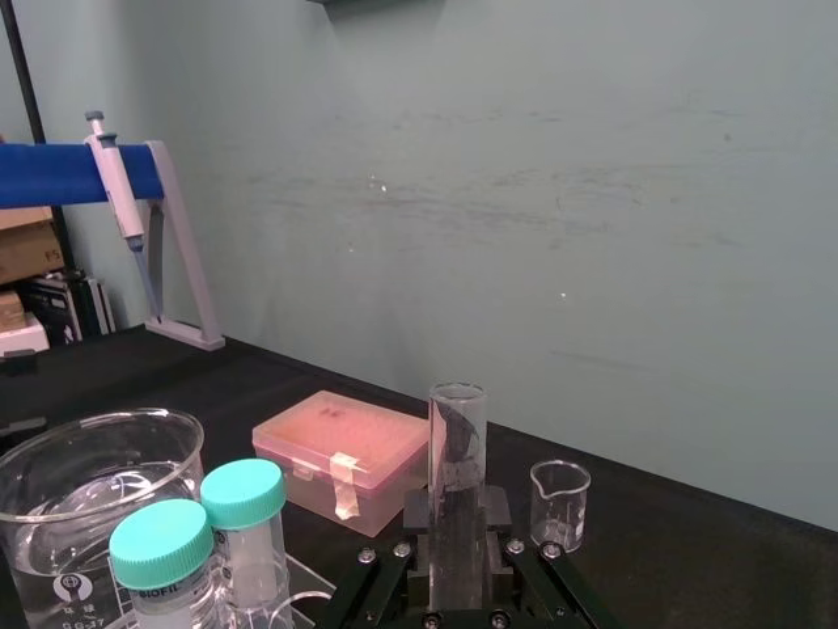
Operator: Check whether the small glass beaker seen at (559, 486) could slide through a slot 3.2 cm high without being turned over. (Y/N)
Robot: N
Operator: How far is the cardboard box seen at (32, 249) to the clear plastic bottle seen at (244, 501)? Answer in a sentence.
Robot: The cardboard box seen at (32, 249) and the clear plastic bottle seen at (244, 501) are 178.1 cm apart.
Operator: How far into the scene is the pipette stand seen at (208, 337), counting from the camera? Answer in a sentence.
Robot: The distance from the camera to the pipette stand seen at (208, 337) comes out to 71.3 cm.
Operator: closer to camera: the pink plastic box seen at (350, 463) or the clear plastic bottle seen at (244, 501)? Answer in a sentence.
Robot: Comparing the pink plastic box seen at (350, 463) and the clear plastic bottle seen at (244, 501), the smaller distance from the camera belongs to the clear plastic bottle.
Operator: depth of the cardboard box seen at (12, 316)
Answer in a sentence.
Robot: The distance from the camera to the cardboard box seen at (12, 316) is 148.7 cm.
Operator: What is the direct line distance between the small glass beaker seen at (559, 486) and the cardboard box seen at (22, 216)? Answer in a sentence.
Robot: The 3D distance between the small glass beaker seen at (559, 486) and the cardboard box seen at (22, 216) comes to 175.6 cm.
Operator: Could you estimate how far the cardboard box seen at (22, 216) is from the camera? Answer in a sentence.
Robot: The cardboard box seen at (22, 216) appears at a camera distance of 149.7 cm.
